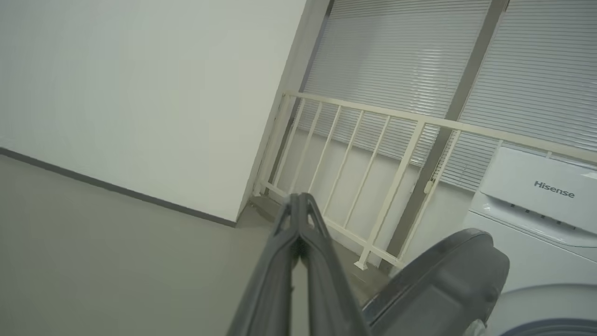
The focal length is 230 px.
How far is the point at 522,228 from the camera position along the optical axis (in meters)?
0.39

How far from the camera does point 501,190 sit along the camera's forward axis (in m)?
0.41

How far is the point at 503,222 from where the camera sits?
405mm

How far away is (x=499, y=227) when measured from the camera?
15.98 inches

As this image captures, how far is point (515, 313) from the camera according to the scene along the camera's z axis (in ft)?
1.24

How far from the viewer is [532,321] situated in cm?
36.3

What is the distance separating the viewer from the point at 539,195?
38.0 cm

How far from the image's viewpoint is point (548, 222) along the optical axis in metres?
0.37

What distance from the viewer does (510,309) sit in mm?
383
